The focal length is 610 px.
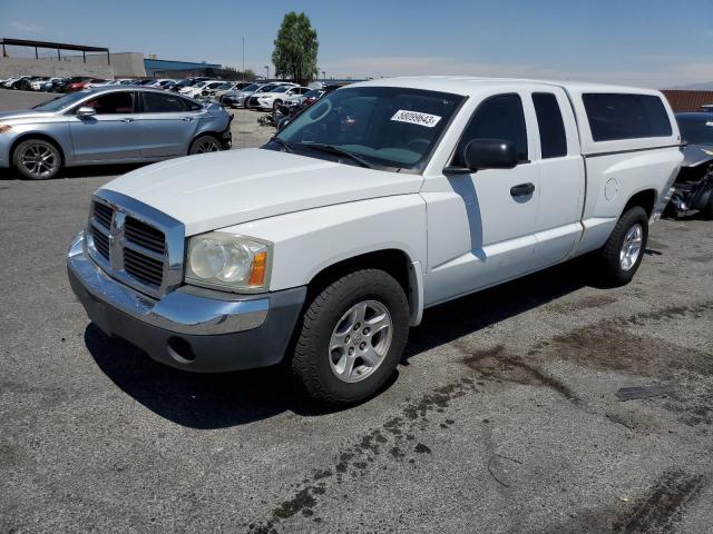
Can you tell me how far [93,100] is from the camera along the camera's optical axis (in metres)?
10.1

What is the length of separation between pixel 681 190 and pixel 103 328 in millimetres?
9087

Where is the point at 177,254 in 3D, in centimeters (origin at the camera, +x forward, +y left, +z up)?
(287, 84, 6)

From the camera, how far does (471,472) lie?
2953mm

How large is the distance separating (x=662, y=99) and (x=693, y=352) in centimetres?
277

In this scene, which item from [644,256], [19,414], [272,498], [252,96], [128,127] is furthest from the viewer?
[252,96]

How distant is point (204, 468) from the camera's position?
2871 mm

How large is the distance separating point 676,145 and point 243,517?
18.3 feet

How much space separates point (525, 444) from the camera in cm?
321

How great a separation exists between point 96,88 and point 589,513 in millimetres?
10148

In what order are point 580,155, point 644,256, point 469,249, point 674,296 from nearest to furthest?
point 469,249 < point 580,155 < point 674,296 < point 644,256

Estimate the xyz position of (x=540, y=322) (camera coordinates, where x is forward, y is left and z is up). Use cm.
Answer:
(500, -152, -45)

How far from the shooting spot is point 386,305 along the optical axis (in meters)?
3.41

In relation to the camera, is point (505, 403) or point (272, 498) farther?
point (505, 403)

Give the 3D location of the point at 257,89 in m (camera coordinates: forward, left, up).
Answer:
(33.44, 5.44, 9.80)

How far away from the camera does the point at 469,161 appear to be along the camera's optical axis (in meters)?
3.65

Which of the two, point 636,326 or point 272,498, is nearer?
point 272,498

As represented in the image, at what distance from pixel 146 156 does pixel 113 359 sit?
7673mm

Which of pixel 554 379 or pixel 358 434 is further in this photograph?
pixel 554 379

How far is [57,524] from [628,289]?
5.33 meters

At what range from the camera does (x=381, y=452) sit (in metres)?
3.07

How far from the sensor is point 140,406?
11.0 feet

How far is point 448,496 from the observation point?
2766mm
